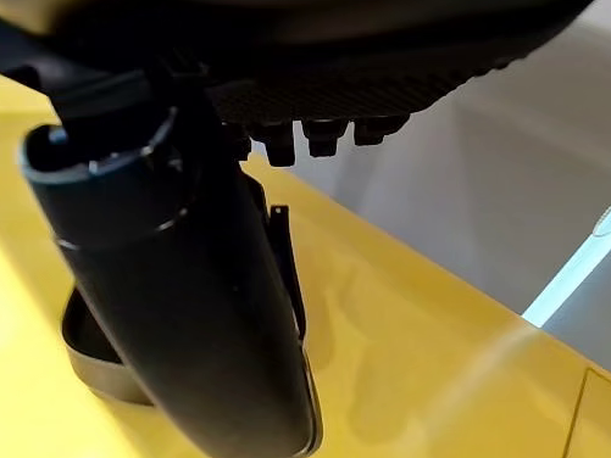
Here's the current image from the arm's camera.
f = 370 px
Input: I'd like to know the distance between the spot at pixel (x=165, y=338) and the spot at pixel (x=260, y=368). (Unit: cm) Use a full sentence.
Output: The real-world distance between the spot at pixel (x=165, y=338) and the spot at pixel (x=260, y=368) is approximately 2.2cm.
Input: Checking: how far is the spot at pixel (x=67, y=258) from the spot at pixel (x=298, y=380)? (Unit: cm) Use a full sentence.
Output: Measured in 3D, the distance from the spot at pixel (x=67, y=258) to the spot at pixel (x=298, y=380) is 5.8cm.
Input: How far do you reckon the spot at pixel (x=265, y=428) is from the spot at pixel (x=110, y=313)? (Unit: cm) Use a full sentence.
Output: distance from the spot at pixel (x=265, y=428) to the spot at pixel (x=110, y=313) is roughly 4.8cm
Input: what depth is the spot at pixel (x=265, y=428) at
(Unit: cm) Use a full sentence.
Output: The spot at pixel (x=265, y=428) has a depth from the camera of 8.8cm.
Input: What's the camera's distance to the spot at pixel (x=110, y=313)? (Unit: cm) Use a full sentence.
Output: From the viewpoint of this photo, the spot at pixel (x=110, y=313) is 6.6cm away.
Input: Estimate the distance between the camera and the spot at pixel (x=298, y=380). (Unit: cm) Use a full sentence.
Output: By my estimate, the spot at pixel (x=298, y=380) is 8.9cm from the camera.
